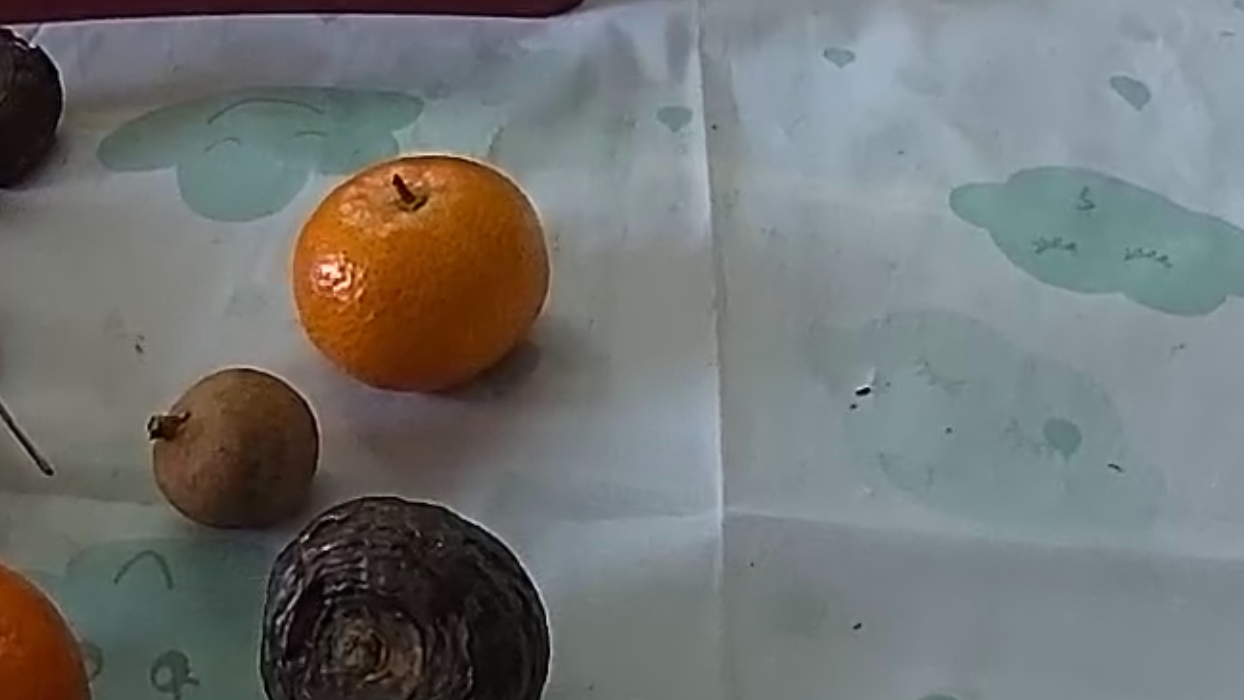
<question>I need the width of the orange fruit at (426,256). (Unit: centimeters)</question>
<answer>4 cm</answer>
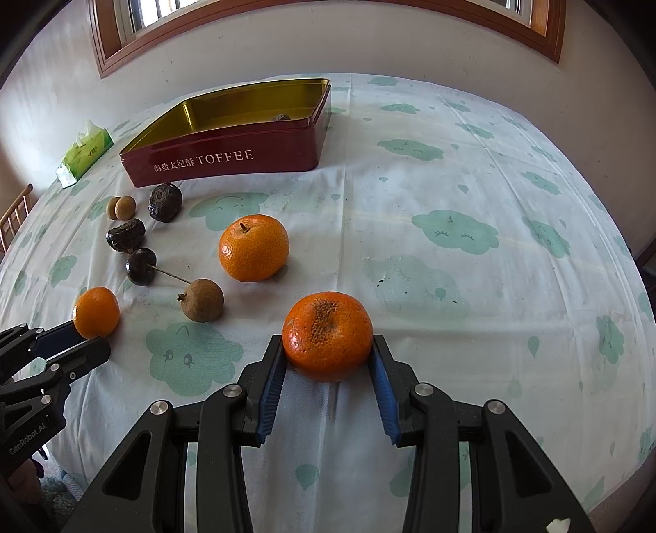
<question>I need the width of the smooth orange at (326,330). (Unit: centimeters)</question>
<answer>4 cm</answer>
